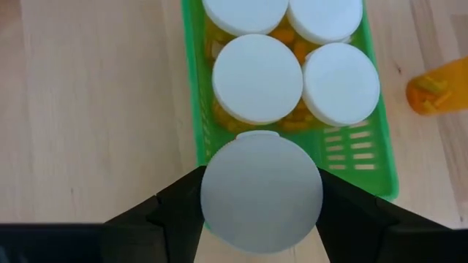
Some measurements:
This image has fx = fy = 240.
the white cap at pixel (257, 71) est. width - 4.6 cm
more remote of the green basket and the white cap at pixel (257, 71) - the green basket
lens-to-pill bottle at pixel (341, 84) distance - 12.5 cm
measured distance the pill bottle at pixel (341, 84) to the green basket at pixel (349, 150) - 5.6 cm
